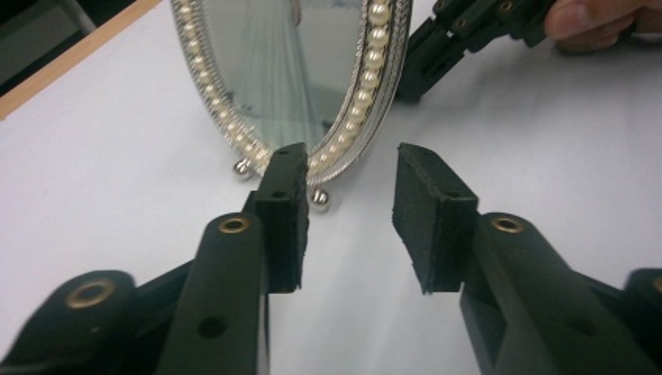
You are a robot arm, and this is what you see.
distance from camera to the spot at pixel (659,207): 0.16 m.
distant one of the spot at pixel (100,161), the spot at pixel (475,153): The spot at pixel (100,161).
closest to lens, the spot at pixel (420,44) or the spot at pixel (288,208): The spot at pixel (288,208).
depth at the spot at pixel (619,122): 0.19 m.
the spot at pixel (420,44) / the spot at pixel (288,208) distance: 0.16 m.
the spot at pixel (100,161) distance from the spot at pixel (152,121): 0.05 m.
viewer distance to the spot at pixel (152,121): 0.27 m.
